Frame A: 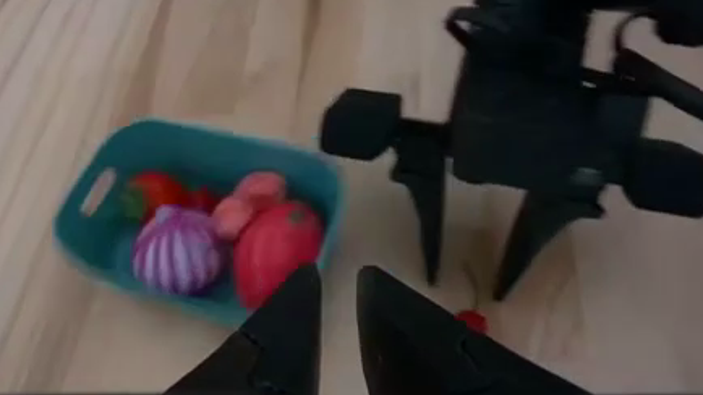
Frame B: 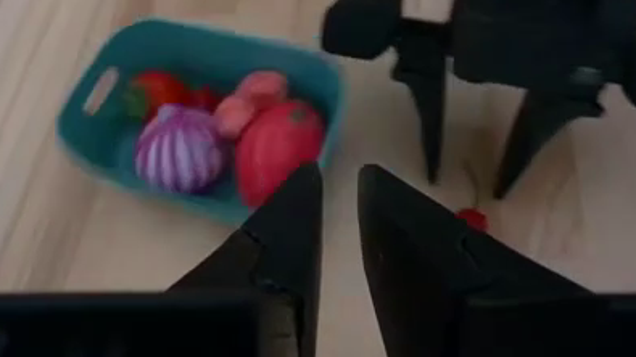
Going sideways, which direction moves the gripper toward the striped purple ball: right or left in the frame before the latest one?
Left.
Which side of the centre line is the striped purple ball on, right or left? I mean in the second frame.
Left.
